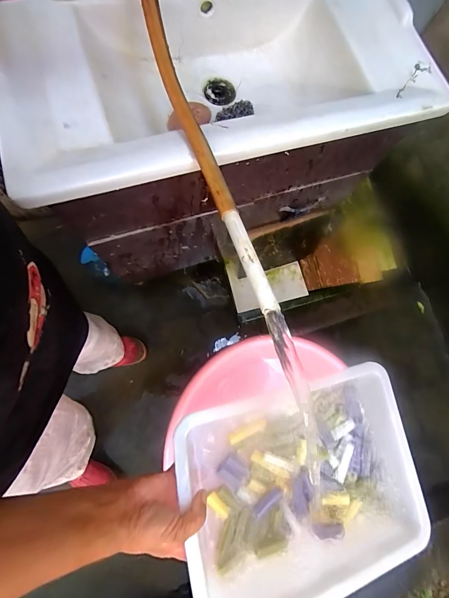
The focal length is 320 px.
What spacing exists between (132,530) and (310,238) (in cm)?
98.3

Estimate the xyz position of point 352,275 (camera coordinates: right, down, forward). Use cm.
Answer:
(50.9, -10.7, 123.1)

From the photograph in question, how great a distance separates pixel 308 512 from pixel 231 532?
4.35 inches

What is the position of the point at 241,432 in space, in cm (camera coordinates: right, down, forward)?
(2.9, 18.6, 51.2)

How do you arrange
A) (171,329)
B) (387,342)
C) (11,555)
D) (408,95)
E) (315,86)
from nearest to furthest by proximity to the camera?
(11,555)
(408,95)
(315,86)
(171,329)
(387,342)

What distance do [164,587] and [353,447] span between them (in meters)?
0.96

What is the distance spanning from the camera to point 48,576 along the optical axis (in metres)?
0.33

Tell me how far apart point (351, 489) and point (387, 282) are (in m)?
1.01

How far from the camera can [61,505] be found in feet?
1.18

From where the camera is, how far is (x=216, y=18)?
532mm

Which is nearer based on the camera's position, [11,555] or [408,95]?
[11,555]

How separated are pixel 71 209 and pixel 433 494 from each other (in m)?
1.49

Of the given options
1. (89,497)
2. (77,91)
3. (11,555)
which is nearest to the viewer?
(11,555)

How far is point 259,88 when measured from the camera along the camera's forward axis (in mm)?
613

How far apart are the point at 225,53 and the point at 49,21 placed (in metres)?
0.33

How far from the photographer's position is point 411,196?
1.21 meters

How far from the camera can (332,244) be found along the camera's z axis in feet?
4.16

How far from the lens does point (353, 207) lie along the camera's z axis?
55.01 inches

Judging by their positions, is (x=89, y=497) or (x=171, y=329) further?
(x=171, y=329)

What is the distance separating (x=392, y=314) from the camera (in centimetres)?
130.6

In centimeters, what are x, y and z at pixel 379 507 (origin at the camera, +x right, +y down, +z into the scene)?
(23.5, 30.1, 52.1)

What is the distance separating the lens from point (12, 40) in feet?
1.35

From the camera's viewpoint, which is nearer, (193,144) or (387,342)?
(193,144)
